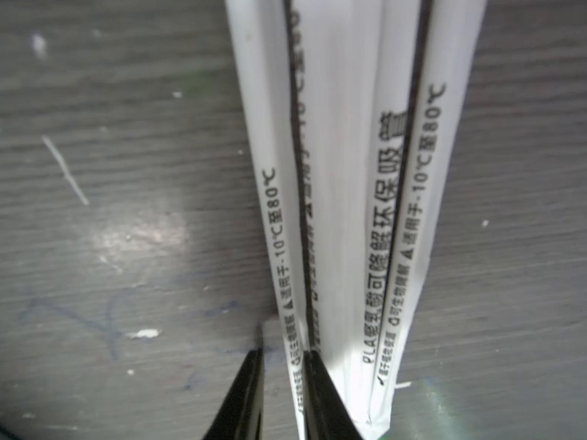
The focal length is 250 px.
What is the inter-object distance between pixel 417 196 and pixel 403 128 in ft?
0.06

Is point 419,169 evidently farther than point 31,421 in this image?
No

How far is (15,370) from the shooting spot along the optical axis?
3.52 inches

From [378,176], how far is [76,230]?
8.3cm

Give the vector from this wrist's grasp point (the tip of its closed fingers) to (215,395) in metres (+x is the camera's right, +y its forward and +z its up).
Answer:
(-0.035, 0.015, -0.022)

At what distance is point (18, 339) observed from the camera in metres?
0.08

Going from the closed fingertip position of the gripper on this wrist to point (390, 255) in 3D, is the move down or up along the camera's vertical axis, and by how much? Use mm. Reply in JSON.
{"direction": "up", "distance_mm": 41}

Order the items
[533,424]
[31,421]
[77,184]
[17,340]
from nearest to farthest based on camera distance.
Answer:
[77,184] → [17,340] → [31,421] → [533,424]

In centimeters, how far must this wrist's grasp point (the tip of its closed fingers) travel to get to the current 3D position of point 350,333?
2.5

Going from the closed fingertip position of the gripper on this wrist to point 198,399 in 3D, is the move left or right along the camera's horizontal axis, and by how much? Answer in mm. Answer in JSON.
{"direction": "left", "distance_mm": 42}

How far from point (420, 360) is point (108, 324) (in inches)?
5.05

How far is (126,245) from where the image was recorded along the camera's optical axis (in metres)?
0.07

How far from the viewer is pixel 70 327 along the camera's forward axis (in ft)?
0.27

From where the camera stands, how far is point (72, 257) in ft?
0.23

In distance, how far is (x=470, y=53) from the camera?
0.183 feet

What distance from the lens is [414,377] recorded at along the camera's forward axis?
12.0cm

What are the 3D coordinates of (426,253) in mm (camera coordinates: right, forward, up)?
(43, 80, -10)

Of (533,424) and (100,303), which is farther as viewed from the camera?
(533,424)

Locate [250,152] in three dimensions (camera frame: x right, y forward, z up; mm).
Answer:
(-11, 62, 16)

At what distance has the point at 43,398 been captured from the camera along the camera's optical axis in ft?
0.32

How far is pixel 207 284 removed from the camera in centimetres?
8.0

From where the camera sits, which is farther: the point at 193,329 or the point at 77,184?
the point at 193,329

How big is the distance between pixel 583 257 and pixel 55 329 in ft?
0.62

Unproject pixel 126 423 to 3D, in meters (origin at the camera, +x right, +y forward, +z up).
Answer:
(-0.077, 0.113, -0.088)

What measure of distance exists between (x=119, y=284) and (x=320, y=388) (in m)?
0.07

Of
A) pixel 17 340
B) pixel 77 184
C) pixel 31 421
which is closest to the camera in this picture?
pixel 77 184

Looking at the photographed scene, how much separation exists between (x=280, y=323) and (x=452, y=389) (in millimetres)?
106
